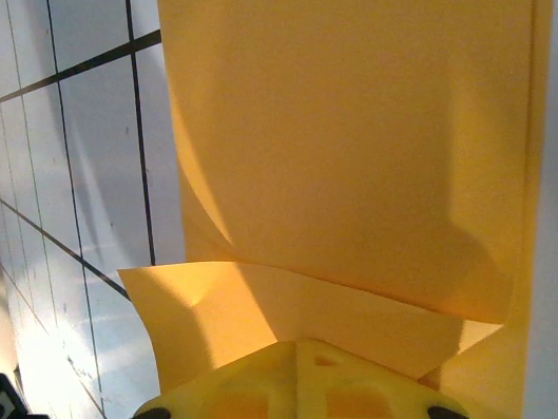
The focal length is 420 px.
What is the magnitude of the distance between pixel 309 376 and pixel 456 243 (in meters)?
0.03

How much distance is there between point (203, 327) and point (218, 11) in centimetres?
8.1

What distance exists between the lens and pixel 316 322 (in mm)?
88

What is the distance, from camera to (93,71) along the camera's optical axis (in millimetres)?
175

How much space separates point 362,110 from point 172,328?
3.28 inches

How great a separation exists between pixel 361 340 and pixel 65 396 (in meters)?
0.36

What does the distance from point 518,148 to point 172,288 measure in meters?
0.09

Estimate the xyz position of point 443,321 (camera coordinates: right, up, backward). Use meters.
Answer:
(0.027, -0.018, -0.066)

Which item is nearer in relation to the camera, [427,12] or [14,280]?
[427,12]

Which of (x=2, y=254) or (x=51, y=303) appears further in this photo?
(x=2, y=254)

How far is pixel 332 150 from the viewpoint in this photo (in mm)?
78

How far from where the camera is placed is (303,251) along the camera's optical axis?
3.50 inches

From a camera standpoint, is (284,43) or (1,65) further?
(1,65)

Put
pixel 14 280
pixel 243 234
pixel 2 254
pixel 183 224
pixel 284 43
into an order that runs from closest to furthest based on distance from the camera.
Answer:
1. pixel 284 43
2. pixel 243 234
3. pixel 183 224
4. pixel 14 280
5. pixel 2 254

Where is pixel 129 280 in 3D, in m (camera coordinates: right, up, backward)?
(-0.043, -0.020, -0.119)

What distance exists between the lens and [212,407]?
68 mm

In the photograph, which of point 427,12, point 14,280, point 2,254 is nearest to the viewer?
point 427,12

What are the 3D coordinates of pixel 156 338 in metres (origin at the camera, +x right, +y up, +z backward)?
(-0.036, -0.038, -0.122)

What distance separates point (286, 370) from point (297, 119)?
4.8cm

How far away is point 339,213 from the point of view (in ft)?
0.26

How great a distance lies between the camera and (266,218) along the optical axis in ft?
0.32

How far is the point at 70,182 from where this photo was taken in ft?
0.75

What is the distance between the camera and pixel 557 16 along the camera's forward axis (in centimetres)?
5.0
